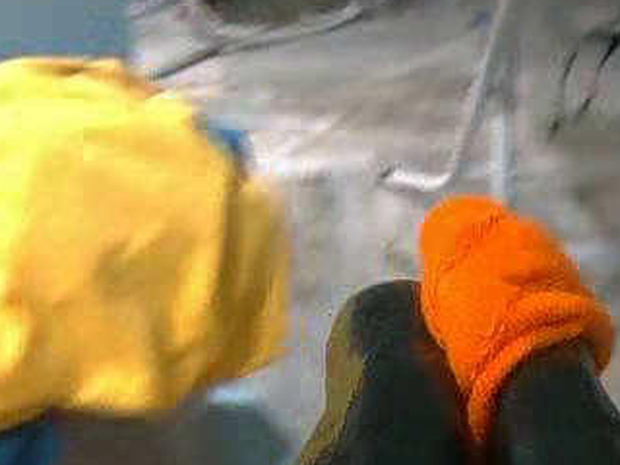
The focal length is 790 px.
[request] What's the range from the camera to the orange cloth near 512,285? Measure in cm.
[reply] I'd estimate 7 cm.
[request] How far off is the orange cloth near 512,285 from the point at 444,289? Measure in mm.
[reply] Just about 7 mm.
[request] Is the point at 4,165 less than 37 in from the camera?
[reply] yes
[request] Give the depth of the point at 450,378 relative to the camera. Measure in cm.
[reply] I'd say 7 cm.
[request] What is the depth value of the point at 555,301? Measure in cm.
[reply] It's about 7 cm away.
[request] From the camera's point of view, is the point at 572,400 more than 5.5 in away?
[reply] no
